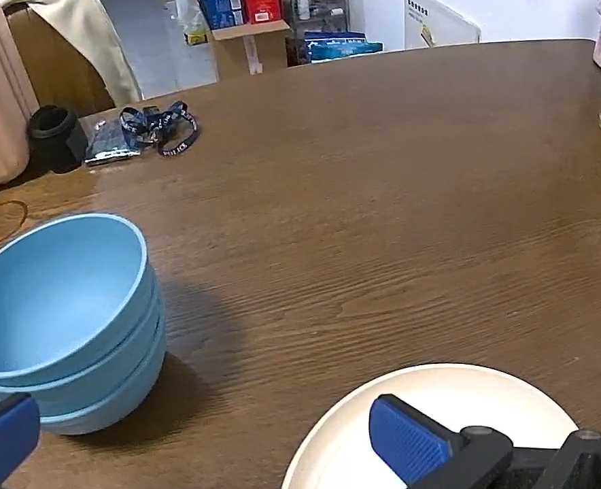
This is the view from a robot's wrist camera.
From where the picture was taken, the table near 408,224 is about 477 mm away.
Measured from the camera, pixel 54,5 is 672 mm away.
The distance from the camera to pixel 71,285 is 369 mm.
Pixel 54,5 and the table near 408,224 are 633 mm apart.
In the comparison between pixel 45,258 and pixel 330,81, the closer to the camera is pixel 45,258.
The scene depth at pixel 55,332 is 358 mm.
In this image, the depth of pixel 461,342 is roughly 381 mm.
The camera's distance to pixel 26,242 comes out to 343 mm.
